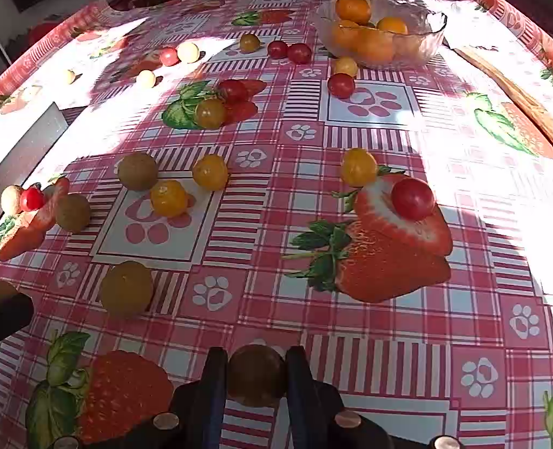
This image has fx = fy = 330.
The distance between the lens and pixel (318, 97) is 24.5 cm.
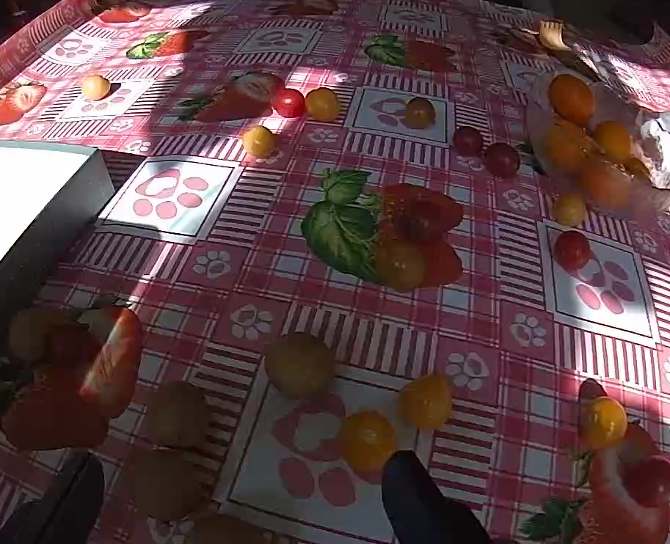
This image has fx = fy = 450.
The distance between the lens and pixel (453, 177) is 26.6 cm.
